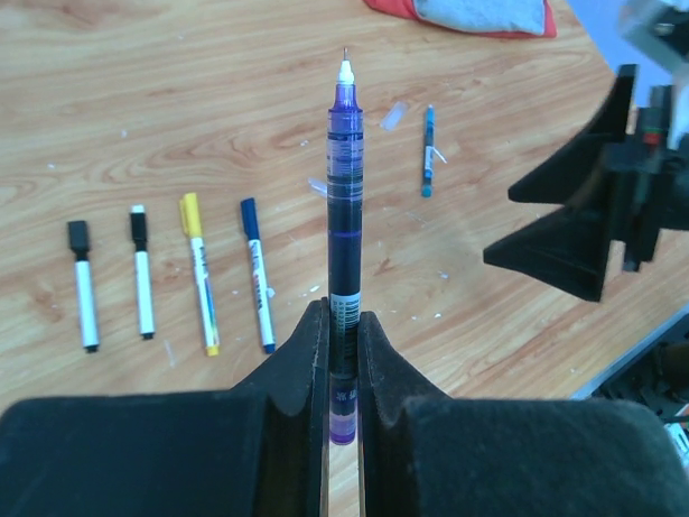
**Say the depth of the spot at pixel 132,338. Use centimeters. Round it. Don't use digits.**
Thirty-four centimetres

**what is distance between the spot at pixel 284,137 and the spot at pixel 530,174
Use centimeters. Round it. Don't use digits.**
Twenty-four centimetres

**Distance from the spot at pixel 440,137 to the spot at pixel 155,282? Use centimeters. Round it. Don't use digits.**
Thirty-four centimetres

